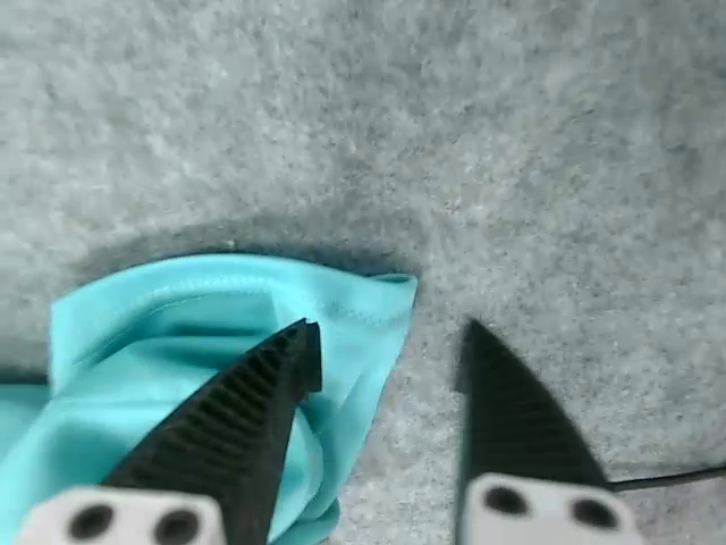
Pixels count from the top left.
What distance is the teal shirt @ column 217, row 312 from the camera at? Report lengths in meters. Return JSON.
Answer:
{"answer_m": 0.147}
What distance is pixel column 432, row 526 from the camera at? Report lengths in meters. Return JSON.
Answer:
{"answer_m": 0.218}
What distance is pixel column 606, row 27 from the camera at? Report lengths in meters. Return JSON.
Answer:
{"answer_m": 0.110}
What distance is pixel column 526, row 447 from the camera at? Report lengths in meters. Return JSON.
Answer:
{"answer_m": 0.088}
